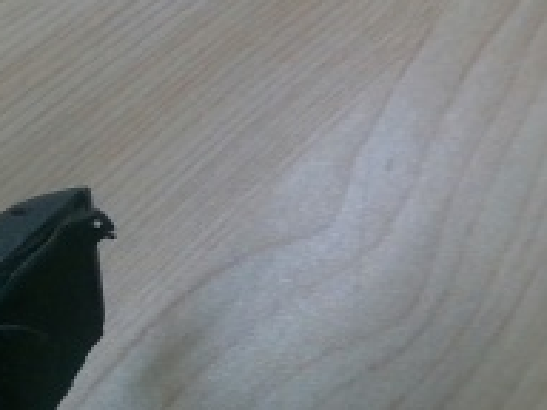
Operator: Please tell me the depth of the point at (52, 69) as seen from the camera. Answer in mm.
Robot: 154 mm
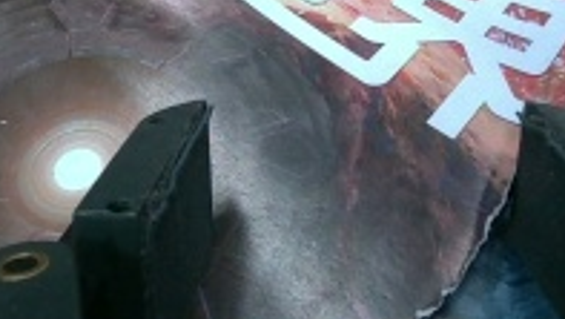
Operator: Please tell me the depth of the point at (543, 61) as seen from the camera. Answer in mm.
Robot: 127 mm
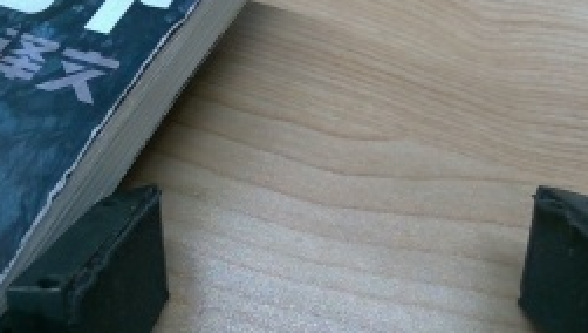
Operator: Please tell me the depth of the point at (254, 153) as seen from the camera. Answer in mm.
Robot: 120 mm
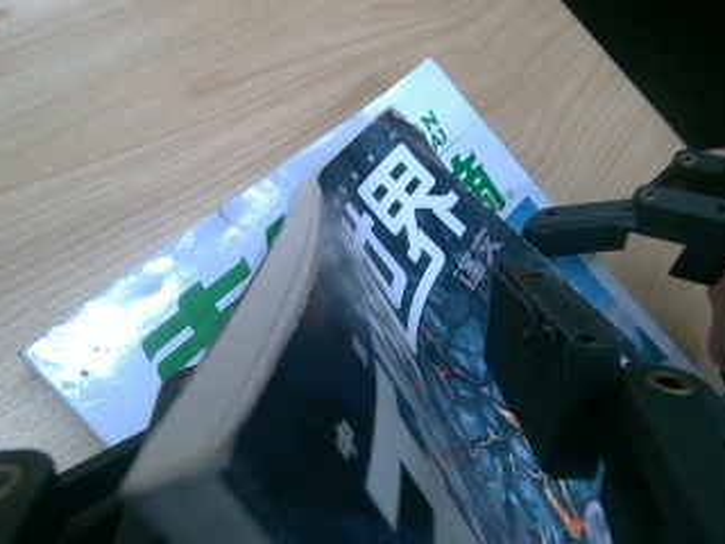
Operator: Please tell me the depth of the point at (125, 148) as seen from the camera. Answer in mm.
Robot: 164 mm
